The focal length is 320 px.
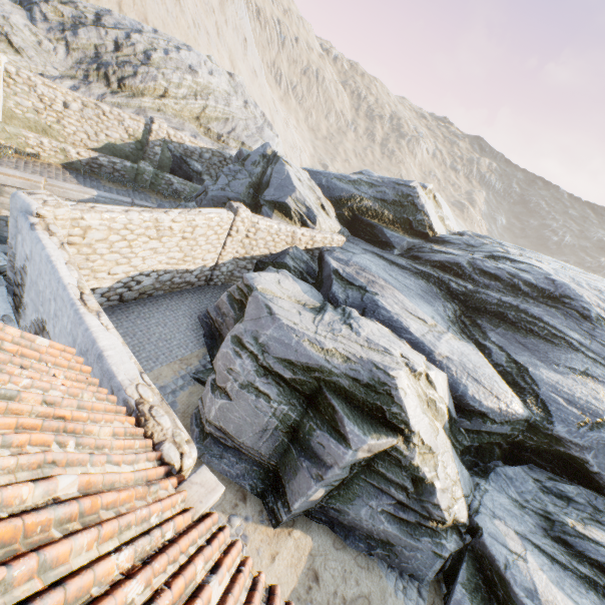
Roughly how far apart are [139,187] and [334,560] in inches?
678

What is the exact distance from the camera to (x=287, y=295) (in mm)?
10163

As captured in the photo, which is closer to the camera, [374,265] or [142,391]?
[142,391]

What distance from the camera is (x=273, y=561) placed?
6114 mm

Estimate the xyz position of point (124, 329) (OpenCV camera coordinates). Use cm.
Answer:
(-489, 72, 881)

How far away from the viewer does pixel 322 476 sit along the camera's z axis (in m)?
6.20

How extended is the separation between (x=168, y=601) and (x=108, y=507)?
754 mm

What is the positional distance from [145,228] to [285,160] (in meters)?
9.62

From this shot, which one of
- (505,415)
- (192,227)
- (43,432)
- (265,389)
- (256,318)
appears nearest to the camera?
(43,432)

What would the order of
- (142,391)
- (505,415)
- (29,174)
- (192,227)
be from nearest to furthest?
(142,391) → (505,415) → (192,227) → (29,174)

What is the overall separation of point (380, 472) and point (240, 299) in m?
5.68

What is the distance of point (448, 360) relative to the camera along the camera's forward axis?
9.41 m

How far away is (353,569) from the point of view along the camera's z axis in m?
6.67

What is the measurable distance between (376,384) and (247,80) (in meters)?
78.2

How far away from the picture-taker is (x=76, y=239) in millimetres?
7111

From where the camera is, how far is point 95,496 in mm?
2227

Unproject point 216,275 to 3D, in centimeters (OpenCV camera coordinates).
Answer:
(-330, -103, 1230)

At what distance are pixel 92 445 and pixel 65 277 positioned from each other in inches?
141

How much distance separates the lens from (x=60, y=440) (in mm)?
2460

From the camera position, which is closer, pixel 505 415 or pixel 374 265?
pixel 505 415

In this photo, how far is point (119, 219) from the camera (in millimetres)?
7656

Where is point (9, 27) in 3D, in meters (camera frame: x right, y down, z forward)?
(-14.69, -13.80, 15.99)

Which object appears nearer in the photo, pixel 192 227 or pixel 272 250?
pixel 192 227
